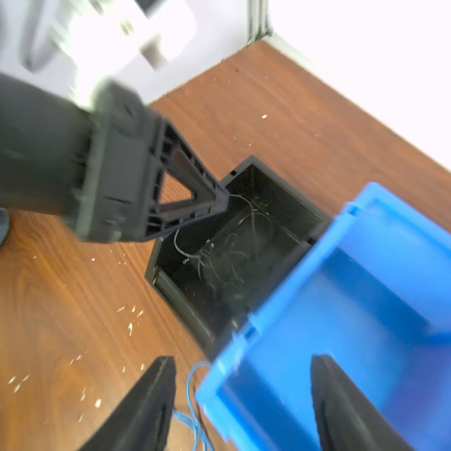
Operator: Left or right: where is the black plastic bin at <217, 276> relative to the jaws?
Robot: Confirmed: left.
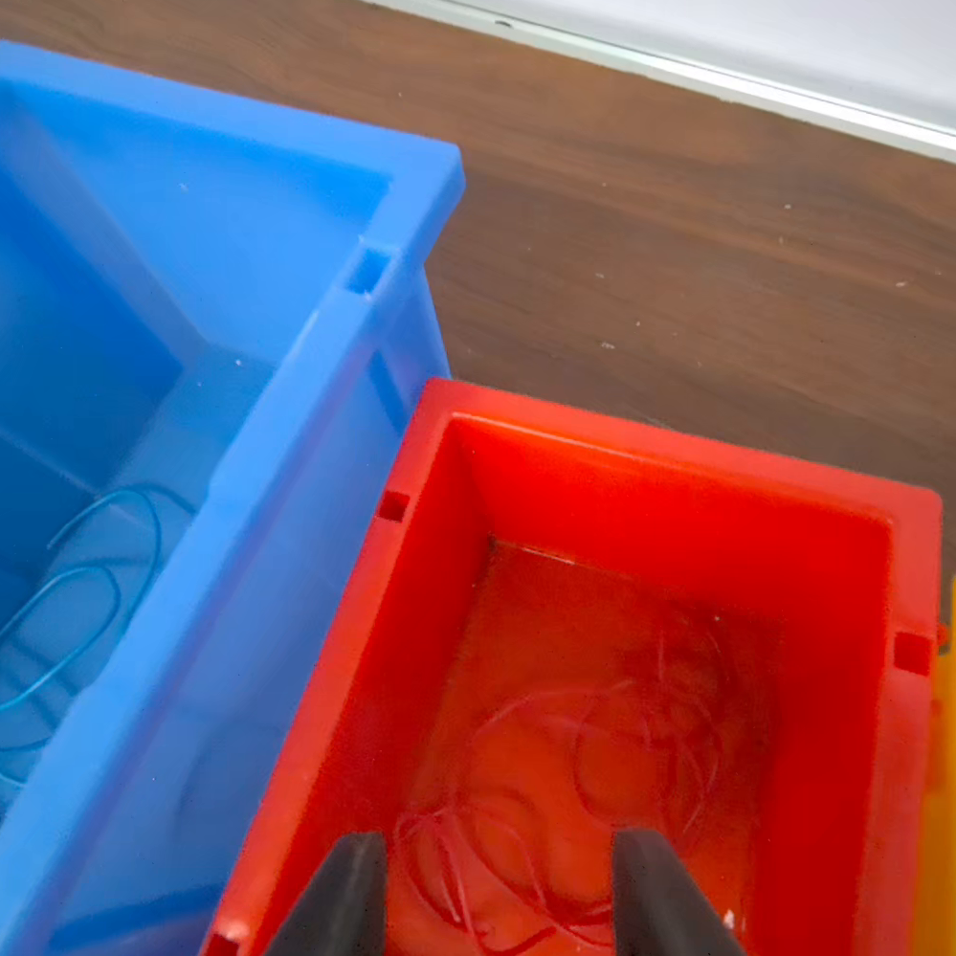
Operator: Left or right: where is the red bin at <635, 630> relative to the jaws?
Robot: Confirmed: right.
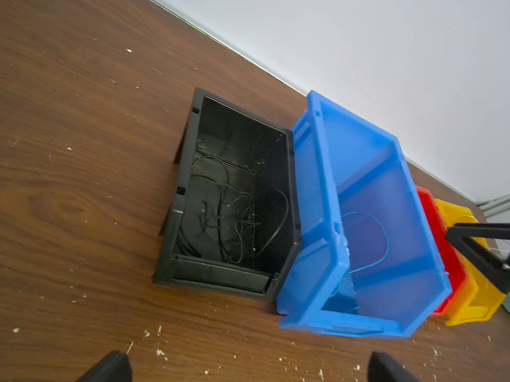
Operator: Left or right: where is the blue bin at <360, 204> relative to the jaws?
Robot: Confirmed: right.
